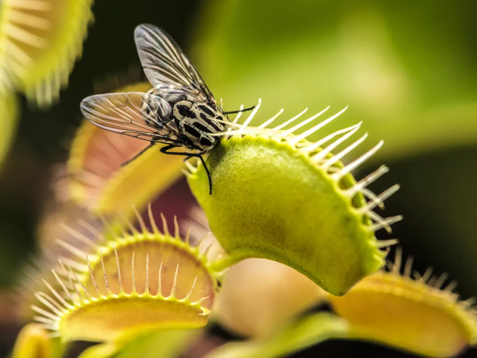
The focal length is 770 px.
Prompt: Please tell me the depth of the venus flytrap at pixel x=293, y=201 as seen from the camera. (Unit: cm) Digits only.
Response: 5.2

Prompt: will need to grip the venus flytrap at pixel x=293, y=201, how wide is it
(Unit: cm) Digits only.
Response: 1.4

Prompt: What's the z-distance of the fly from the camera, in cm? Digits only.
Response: 6.2

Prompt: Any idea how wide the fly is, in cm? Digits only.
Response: 0.9

